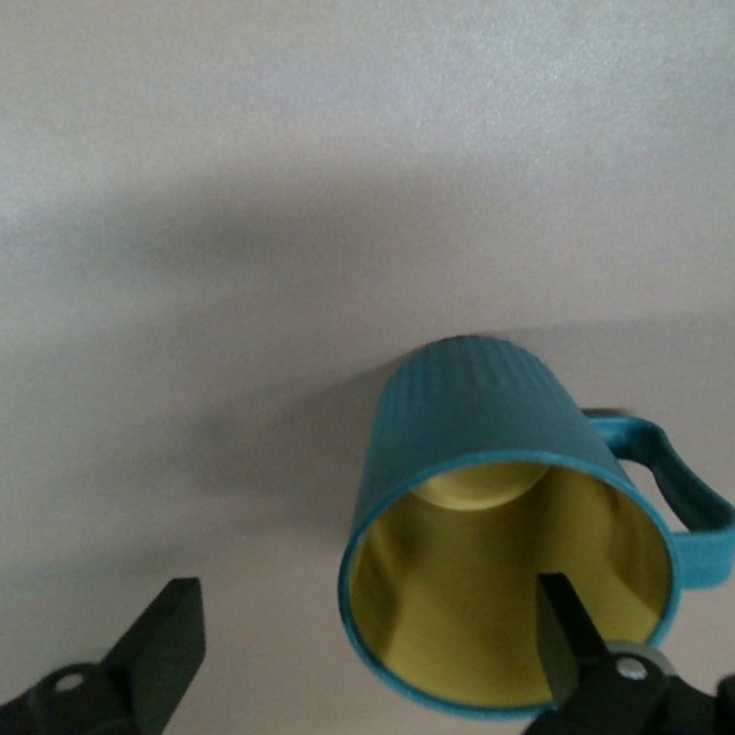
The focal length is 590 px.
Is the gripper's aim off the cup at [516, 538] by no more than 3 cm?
no
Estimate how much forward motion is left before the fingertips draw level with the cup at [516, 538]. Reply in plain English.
The approach depth from the fingertips to the cup at [516, 538] is about 5.6 cm.
